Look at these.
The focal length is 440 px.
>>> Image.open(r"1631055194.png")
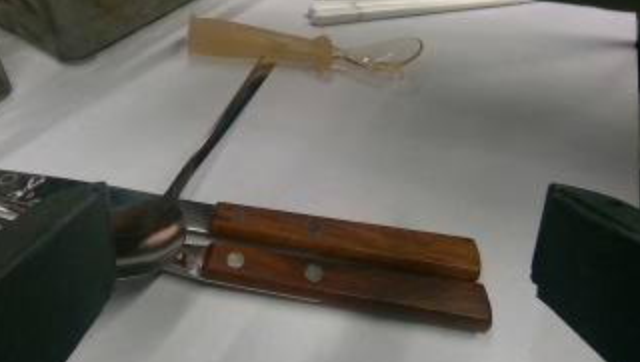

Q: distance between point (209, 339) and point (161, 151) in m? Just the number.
0.086
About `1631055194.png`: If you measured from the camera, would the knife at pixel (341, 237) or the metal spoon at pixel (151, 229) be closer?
metal spoon
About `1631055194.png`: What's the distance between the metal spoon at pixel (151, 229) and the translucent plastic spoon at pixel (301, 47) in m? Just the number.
0.145
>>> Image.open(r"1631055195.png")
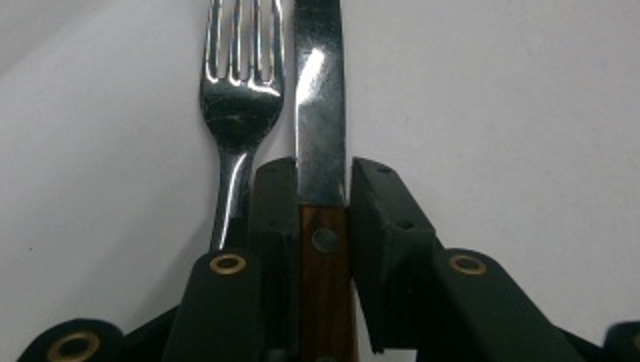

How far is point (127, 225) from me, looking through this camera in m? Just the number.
0.105
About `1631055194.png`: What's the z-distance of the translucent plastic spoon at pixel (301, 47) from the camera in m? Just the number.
0.239
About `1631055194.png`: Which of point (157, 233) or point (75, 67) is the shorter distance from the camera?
point (157, 233)
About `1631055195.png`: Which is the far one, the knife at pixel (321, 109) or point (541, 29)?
point (541, 29)
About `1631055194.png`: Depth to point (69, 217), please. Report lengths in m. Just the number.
0.069
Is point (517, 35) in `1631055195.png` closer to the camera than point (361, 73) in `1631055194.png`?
yes
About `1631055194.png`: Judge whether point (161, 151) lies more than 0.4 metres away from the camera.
no
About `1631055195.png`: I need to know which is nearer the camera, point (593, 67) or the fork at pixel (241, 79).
fork at pixel (241, 79)
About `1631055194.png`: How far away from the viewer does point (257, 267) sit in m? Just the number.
0.146
